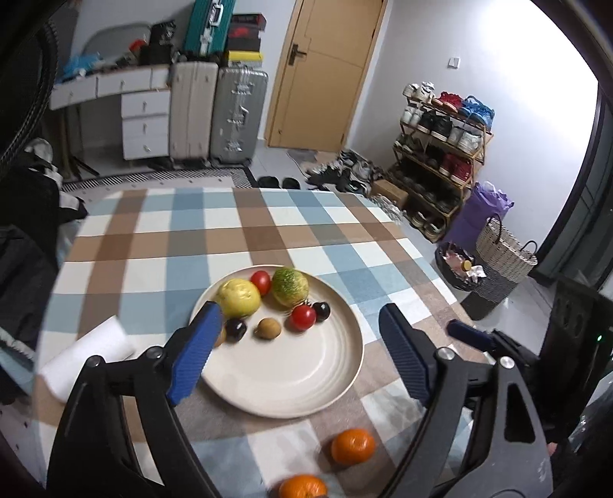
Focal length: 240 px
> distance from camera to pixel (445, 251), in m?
About 0.933 meters.
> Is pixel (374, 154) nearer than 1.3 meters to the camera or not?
No.
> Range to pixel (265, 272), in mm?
About 324 millimeters.
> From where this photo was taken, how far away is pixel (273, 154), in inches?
About 91.0 inches.
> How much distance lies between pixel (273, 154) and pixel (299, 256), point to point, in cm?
About 213.2 centimeters.
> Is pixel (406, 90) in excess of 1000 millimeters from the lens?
Yes.
